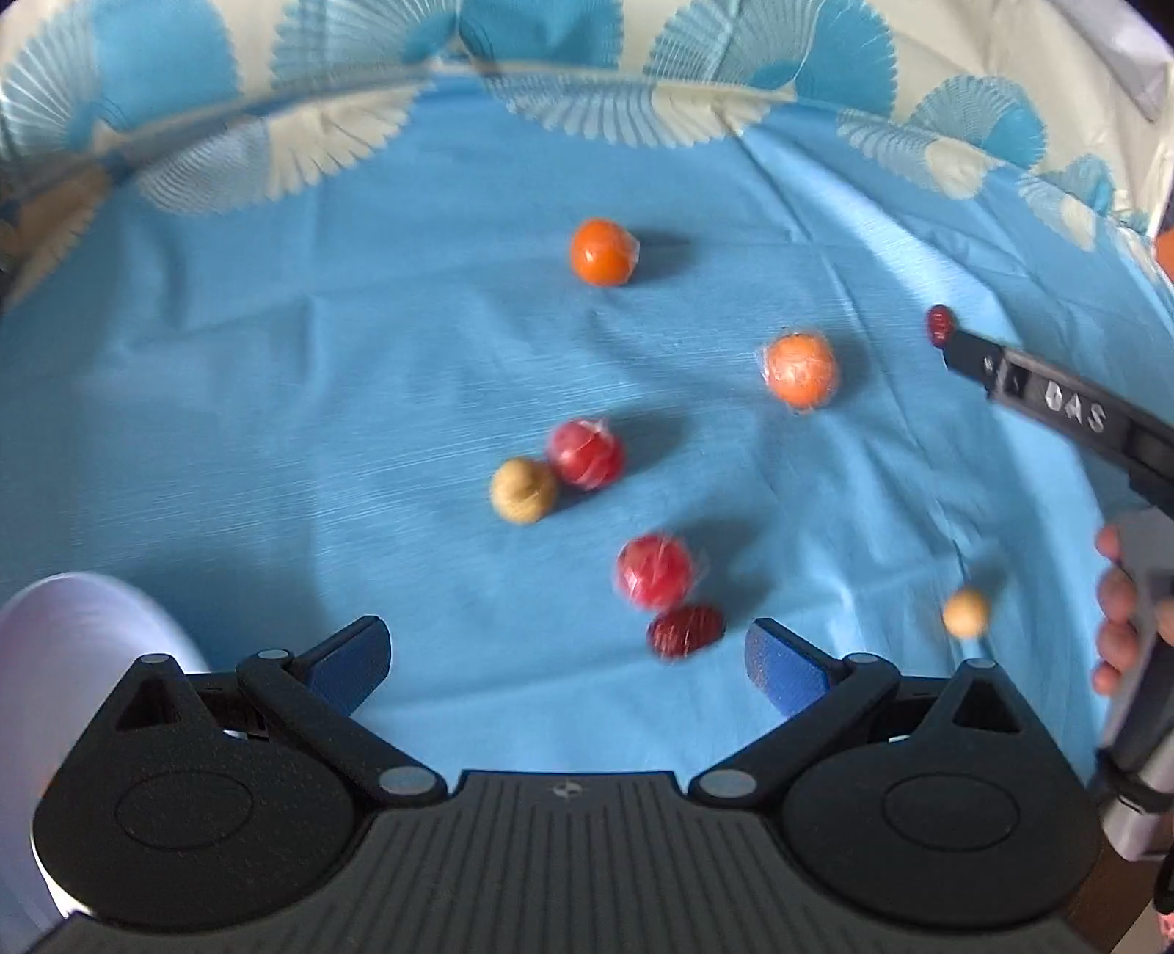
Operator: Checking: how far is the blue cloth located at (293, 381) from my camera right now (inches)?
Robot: 9.7 inches
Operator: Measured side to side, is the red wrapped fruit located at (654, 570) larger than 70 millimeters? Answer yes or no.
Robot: no
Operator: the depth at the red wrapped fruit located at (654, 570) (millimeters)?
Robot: 204 millimeters
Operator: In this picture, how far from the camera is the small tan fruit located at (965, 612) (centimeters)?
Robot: 21.5 centimeters
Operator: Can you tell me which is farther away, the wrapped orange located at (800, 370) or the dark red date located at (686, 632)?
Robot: the wrapped orange
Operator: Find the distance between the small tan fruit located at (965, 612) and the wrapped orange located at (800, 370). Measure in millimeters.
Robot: 149 millimeters
